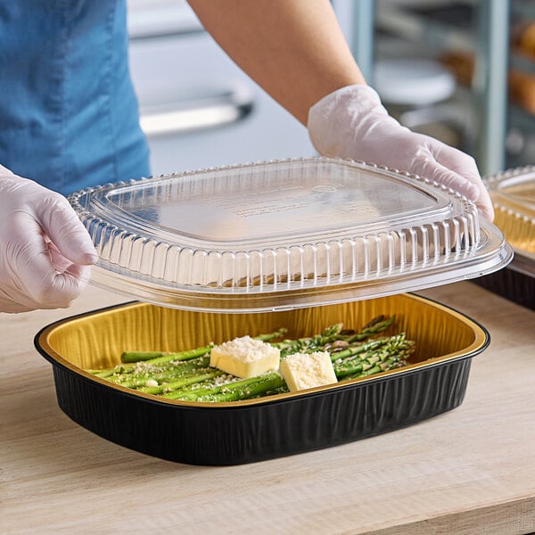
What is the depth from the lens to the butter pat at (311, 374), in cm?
107.1
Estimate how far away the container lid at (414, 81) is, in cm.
342.2
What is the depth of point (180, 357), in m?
1.124
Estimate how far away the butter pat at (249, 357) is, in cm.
109.5
